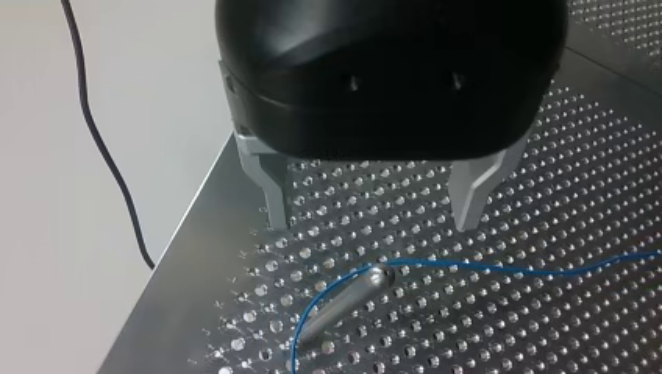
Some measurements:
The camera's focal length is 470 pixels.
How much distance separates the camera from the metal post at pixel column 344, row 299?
26.3 centimetres
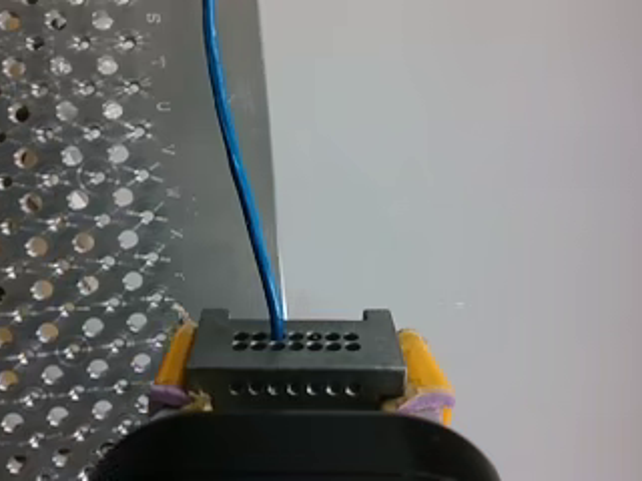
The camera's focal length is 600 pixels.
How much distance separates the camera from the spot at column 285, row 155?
30.1 centimetres
